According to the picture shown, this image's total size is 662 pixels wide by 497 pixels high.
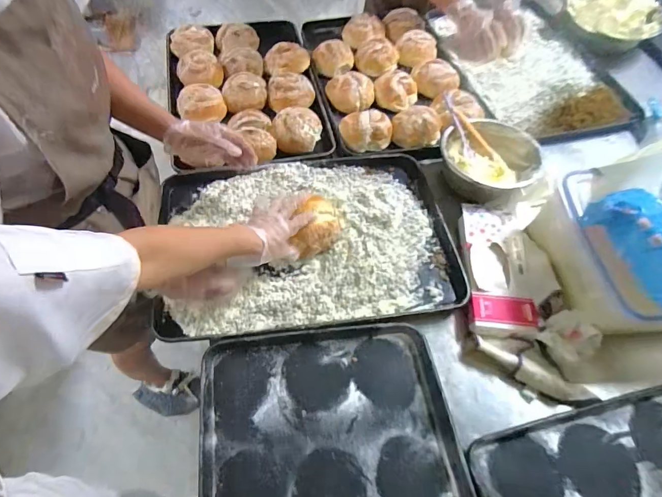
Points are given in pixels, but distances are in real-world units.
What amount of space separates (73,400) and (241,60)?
1229 mm

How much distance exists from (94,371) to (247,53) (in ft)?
3.823

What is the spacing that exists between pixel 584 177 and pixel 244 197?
65.1 centimetres

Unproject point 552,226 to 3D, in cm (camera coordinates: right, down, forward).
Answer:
(41.0, -4.1, 76.6)

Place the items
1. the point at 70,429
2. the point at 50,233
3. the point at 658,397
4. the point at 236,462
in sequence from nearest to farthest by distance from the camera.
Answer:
the point at 50,233 → the point at 236,462 → the point at 658,397 → the point at 70,429

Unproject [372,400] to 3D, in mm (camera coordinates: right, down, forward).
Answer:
(66, 255, 653)

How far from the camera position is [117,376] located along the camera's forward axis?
1.271 m

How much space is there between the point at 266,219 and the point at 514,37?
94.8cm

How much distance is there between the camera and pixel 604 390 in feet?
2.277

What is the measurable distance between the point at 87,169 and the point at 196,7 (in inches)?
96.88

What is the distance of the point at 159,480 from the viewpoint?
113.3 centimetres

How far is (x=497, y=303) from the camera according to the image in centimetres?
73.0

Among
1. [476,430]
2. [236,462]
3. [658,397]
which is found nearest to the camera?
[236,462]

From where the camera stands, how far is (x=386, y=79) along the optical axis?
1029mm

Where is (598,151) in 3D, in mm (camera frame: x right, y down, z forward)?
(637, -236, 999)

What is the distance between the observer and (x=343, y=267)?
745 millimetres

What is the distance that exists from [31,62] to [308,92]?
0.686 m

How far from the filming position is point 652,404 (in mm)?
702

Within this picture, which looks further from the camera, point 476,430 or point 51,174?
point 476,430

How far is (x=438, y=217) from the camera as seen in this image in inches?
33.11

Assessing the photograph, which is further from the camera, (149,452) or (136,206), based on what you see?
(149,452)

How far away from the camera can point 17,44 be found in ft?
1.166

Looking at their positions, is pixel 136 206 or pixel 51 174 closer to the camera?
pixel 51 174
